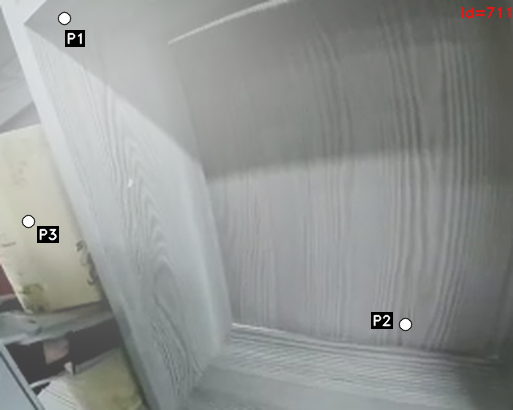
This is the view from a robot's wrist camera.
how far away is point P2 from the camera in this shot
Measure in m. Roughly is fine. 0.25
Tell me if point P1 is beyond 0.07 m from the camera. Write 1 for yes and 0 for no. 1
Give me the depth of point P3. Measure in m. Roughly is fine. 0.13
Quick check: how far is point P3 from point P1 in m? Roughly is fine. 0.11
